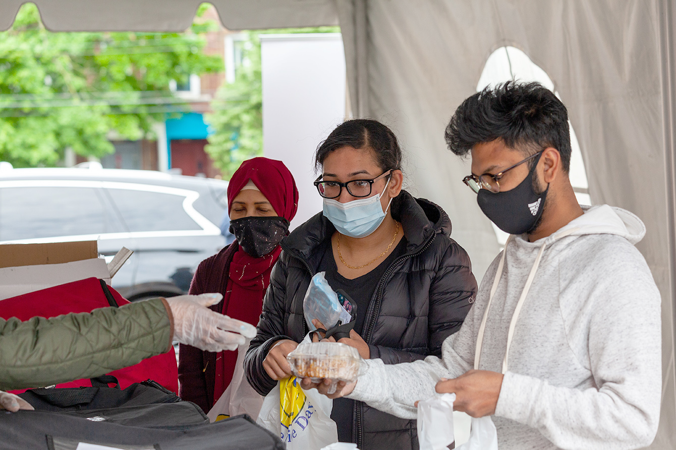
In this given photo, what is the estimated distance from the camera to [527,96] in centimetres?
147

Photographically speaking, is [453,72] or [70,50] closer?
[453,72]

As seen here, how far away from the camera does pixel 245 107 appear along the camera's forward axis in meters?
15.7

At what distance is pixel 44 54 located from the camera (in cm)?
1315

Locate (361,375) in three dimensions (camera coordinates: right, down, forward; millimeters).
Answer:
(63, 407, 1578)

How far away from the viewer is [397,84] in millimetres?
3570

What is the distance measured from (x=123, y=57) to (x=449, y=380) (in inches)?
582

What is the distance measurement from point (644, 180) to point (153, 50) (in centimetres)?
1459

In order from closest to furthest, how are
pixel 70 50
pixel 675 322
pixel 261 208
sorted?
pixel 675 322 < pixel 261 208 < pixel 70 50

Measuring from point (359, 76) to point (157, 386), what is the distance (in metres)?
2.57

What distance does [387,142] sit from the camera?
2.15 m

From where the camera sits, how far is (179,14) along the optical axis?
3750 mm

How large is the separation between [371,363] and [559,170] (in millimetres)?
720

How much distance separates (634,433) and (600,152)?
48.4 inches

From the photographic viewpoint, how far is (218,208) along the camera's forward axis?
6.05m

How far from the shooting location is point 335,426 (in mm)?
1786

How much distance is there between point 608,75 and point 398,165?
81 centimetres

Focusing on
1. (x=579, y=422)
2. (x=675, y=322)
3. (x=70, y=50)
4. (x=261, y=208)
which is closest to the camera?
(x=579, y=422)

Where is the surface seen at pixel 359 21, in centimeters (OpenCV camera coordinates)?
(14, -131, 376)

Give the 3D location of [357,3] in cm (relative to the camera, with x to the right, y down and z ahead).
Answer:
(12, -142, 373)

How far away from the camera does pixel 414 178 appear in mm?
3484

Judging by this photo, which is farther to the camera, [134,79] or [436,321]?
[134,79]

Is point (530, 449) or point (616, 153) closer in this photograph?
point (530, 449)
